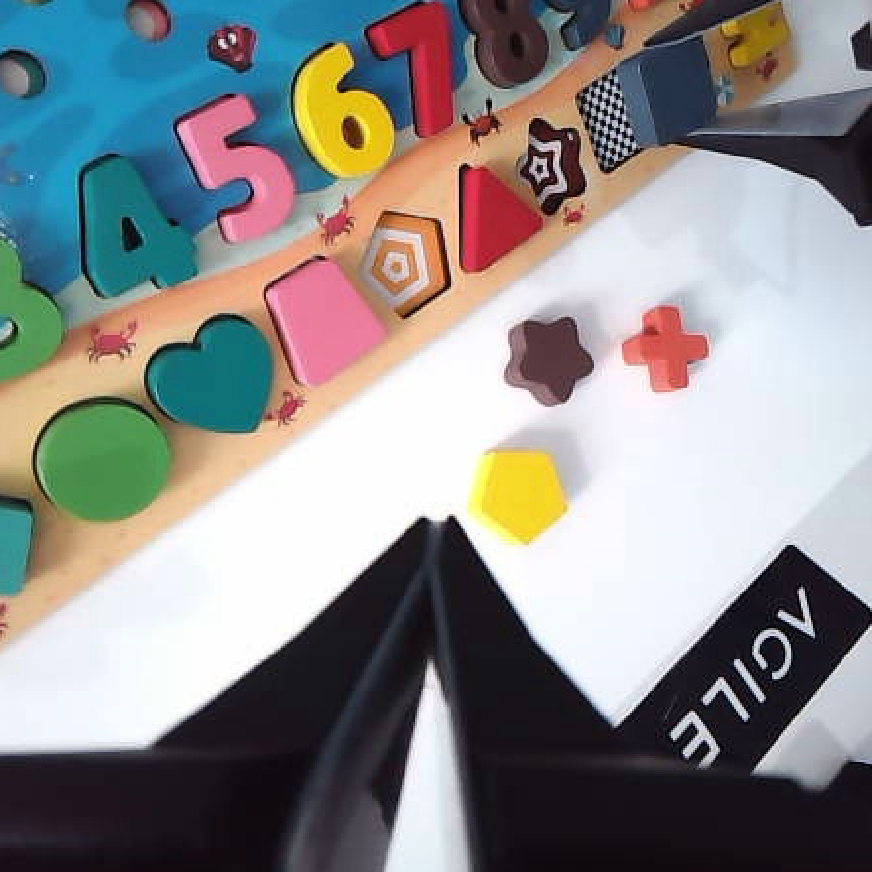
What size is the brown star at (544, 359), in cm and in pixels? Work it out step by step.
Actual size ≈ 3.2 cm
Edges: (526, 322), (564, 400)
Size in pixels = √((564 - 526)² + (400 - 322)²) = 87 px
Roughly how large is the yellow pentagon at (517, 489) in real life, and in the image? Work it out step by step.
Actual size ≈ 3.2 cm
Edges: (517, 451), (517, 542)
Size in pixels = 542 - 451 = 91 px
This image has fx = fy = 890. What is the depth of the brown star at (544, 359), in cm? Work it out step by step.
Distance from the camera = focal length · actual size / size in pixels = 890 · 3.2 / 87 = 32.7 cm
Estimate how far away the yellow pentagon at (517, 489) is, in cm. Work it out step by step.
Distance from the camera = focal length · actual size / size in pixels = 890 · 3.2 / 91 = 31.3 cm
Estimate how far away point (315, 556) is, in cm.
29.8
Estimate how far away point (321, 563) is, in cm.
29.9
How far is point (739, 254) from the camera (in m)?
0.395
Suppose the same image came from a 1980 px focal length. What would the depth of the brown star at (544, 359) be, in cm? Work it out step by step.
Distance from the camera = focal length · actual size / size in pixels = 1980 · 3.2 / 87 = 72.8 cm
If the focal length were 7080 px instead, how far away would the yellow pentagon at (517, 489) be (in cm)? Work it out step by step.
Distance from the camera = focal length · actual size / size in pixels = 7080 · 3.2 / 91 = 249.0 cm
